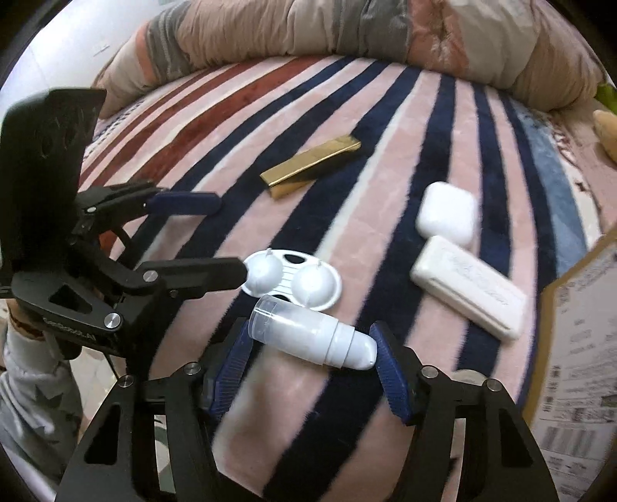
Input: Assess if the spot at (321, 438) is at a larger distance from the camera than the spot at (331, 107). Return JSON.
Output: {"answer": false}
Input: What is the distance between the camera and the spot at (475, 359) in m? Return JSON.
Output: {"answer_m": 0.106}
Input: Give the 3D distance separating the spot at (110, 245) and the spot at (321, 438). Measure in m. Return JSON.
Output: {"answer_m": 0.256}
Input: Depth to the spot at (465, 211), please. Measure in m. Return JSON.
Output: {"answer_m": 0.136}
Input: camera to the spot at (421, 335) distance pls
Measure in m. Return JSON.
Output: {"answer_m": 0.120}
